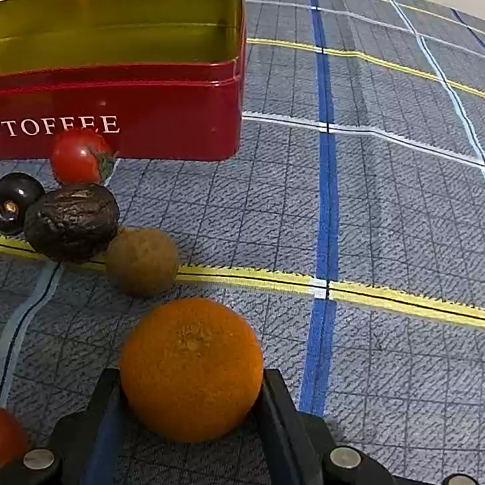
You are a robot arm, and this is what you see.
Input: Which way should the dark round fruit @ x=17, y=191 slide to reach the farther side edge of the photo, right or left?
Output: right
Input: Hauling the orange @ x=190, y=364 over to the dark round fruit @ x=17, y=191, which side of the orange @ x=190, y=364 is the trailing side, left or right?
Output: right
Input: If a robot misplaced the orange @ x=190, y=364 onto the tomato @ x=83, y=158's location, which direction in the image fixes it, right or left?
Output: right
